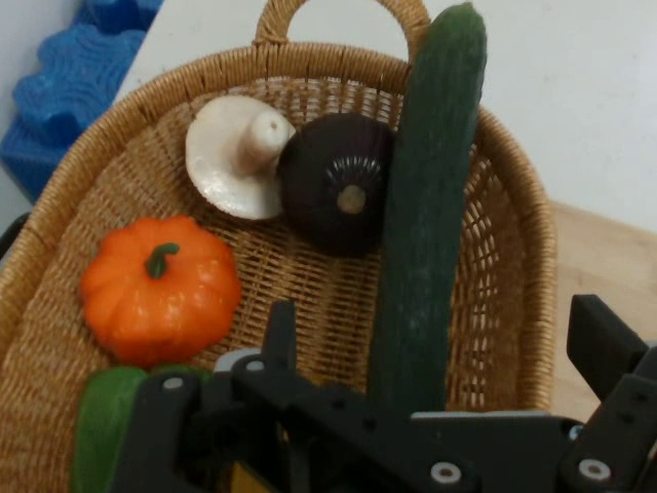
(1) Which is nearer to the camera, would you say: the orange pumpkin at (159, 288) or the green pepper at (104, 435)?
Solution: Looks like the green pepper.
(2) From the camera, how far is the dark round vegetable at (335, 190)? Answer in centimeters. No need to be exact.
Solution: About 33 cm.
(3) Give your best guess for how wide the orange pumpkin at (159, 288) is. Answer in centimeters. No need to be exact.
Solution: About 8 cm across.
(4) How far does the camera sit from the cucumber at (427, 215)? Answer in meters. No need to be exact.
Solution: I'd say 0.29 m.
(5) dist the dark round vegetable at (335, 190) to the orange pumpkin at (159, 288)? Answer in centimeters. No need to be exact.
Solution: My estimate is 10 cm.
